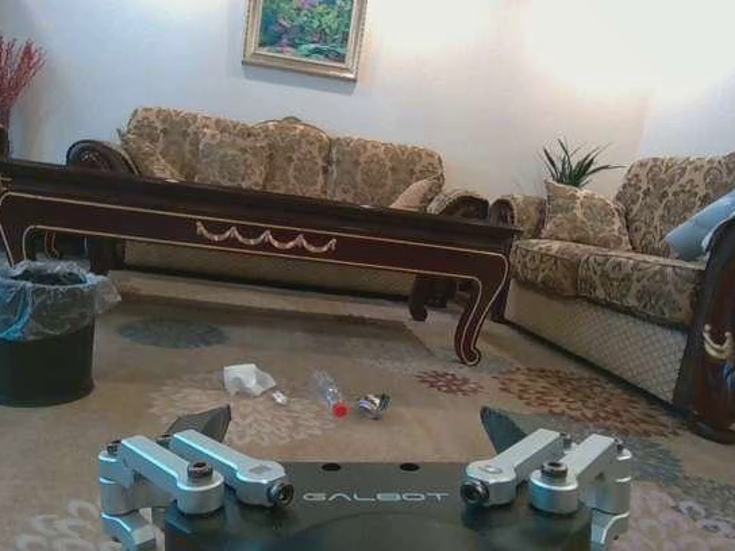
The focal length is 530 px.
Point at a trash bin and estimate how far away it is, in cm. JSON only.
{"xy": [35, 311], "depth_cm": 106.9}
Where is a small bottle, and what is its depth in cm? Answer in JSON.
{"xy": [324, 385], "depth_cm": 133.8}
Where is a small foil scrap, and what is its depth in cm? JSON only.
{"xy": [372, 405], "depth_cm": 128.2}
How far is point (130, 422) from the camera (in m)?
1.104
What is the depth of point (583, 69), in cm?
381.5
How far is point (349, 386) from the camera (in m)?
1.504
